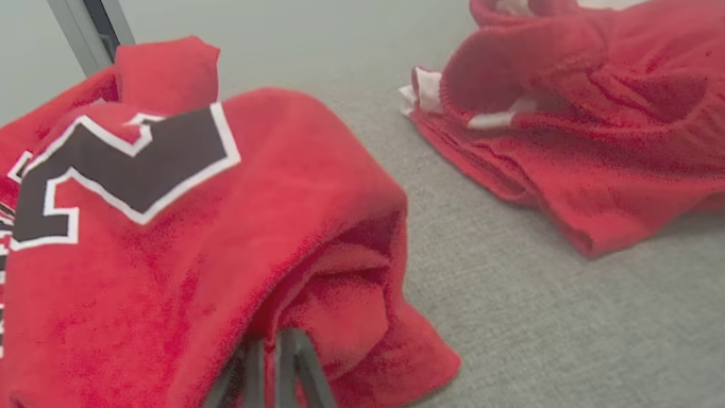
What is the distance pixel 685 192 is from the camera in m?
0.175

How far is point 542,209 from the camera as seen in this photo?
0.662ft

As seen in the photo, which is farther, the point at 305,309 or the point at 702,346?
the point at 702,346

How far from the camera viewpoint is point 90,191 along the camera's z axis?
0.132 metres

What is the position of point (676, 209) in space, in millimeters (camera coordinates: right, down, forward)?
(93, 3, 178)

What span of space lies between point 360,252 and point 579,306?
0.081 m

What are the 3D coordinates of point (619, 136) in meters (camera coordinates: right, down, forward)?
(0.079, -0.020, 0.189)

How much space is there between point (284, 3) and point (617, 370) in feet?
2.054

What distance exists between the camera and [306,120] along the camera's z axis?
0.118 meters

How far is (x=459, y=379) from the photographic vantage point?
14.6cm

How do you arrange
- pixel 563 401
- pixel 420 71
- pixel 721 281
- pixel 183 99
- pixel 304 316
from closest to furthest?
pixel 304 316, pixel 563 401, pixel 721 281, pixel 183 99, pixel 420 71

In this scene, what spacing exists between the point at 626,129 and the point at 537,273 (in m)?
0.052

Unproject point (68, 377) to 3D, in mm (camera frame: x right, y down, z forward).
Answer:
(-63, 37, 100)

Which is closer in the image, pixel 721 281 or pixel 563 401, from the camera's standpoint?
pixel 563 401

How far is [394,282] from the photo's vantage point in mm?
127

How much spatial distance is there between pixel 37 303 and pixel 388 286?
8.4 centimetres

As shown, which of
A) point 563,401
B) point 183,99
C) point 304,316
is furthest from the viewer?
point 183,99

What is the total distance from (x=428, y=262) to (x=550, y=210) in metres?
0.041

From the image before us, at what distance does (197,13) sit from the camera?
0.650 meters

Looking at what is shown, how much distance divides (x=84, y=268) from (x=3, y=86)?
24.23 inches

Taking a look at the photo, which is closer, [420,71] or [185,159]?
[185,159]

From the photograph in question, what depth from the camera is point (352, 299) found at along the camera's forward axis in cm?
11.8

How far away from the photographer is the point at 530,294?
0.169 meters
